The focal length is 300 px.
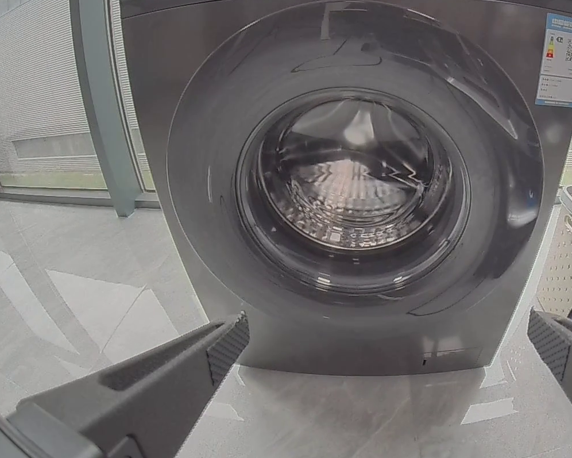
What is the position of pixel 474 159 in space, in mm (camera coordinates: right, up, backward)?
(220, 78, -299)

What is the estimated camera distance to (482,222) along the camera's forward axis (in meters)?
0.344

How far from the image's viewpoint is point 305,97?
0.319 metres

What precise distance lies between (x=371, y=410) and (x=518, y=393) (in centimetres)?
32.1

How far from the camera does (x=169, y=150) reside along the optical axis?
36.5 centimetres

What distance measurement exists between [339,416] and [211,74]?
647 mm

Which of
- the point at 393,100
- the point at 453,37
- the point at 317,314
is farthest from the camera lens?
the point at 317,314

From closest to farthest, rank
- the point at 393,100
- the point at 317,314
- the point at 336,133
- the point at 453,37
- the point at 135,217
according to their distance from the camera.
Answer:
the point at 453,37
the point at 393,100
the point at 336,133
the point at 317,314
the point at 135,217

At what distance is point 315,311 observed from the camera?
52.4 cm

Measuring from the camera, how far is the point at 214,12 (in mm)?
282

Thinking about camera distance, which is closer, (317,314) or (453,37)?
(453,37)

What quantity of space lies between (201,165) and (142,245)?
96.4cm

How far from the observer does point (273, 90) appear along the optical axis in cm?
32.2

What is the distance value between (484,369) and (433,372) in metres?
0.125

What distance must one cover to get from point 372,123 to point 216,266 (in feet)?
1.011

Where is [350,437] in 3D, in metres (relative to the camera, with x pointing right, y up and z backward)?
(0.100, -0.420, -0.546)

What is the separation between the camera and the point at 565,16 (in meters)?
0.170

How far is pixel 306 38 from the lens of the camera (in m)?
0.275

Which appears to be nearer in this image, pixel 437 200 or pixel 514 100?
pixel 514 100

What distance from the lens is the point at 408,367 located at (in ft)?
1.933

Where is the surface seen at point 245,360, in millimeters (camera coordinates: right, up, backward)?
(-101, -297, -691)

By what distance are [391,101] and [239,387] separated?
67.4cm

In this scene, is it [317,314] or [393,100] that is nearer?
[393,100]
